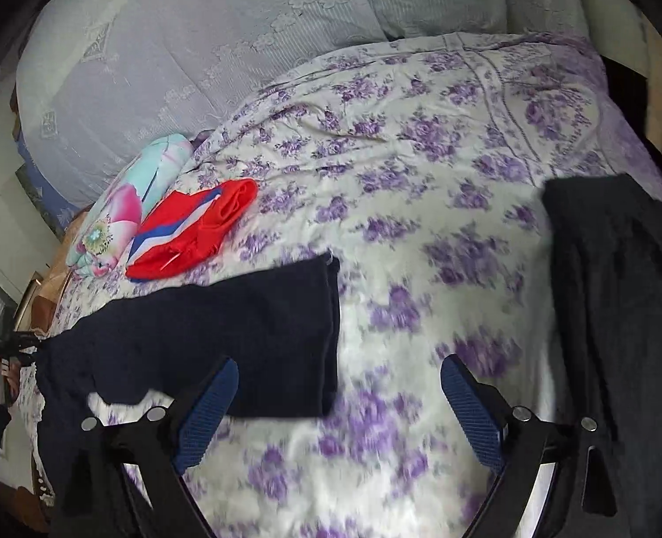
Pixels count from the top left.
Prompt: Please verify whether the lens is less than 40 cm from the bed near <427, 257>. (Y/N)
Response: Y

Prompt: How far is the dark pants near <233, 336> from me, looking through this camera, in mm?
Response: 240 mm

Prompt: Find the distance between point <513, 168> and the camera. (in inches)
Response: 10.5 in

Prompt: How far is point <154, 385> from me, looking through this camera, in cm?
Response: 23.4 cm

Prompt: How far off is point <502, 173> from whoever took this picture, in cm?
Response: 26.8 cm

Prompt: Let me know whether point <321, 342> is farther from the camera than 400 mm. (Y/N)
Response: N

